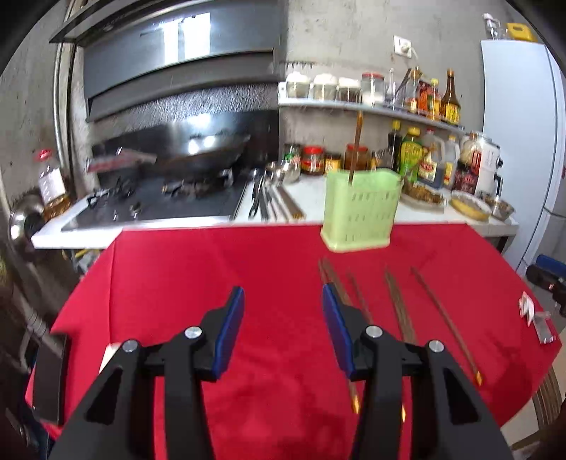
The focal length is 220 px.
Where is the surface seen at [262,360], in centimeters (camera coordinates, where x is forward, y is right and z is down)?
(22.5, -2.3, 14.2)

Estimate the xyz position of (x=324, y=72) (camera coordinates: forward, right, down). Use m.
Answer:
(0.638, 0.160, -0.627)

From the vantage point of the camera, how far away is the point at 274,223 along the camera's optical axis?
19.42 inches

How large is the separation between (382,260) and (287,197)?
0.346 metres

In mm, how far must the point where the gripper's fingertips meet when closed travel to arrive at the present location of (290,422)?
152

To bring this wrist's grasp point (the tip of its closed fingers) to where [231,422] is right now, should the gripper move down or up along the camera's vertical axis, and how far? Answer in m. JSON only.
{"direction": "down", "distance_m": 0.151}

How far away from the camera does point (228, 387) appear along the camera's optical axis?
0.634ft

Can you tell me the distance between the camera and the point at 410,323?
0.822 ft

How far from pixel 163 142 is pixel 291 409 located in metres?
0.966

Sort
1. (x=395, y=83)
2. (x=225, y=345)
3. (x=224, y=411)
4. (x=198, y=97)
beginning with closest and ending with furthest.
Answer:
(x=225, y=345) < (x=224, y=411) < (x=395, y=83) < (x=198, y=97)

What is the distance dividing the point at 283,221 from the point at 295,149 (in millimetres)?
389

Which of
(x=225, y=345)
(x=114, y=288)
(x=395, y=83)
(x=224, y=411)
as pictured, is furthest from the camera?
(x=395, y=83)

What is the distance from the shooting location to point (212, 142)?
0.723 metres

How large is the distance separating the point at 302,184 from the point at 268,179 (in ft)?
0.389

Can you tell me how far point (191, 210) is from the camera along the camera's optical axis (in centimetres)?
54.6

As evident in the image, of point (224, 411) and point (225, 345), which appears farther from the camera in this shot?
point (224, 411)

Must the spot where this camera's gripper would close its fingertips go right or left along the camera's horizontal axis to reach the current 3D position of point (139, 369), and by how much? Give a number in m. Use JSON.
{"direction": "left", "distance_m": 0.049}

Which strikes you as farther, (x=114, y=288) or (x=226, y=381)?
(x=114, y=288)

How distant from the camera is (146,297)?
0.295 m

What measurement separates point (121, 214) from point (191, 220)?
0.943 ft

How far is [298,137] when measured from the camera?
78.8 cm

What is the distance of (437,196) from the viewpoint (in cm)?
60.9

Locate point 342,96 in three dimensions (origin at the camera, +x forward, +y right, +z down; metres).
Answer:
(0.619, 0.207, -0.490)

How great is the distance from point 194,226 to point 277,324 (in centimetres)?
32.2

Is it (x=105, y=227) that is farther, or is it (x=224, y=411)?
(x=105, y=227)

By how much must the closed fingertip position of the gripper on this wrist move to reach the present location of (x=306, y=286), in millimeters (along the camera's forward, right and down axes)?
(197, 37, 39)

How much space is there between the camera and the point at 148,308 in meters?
0.278
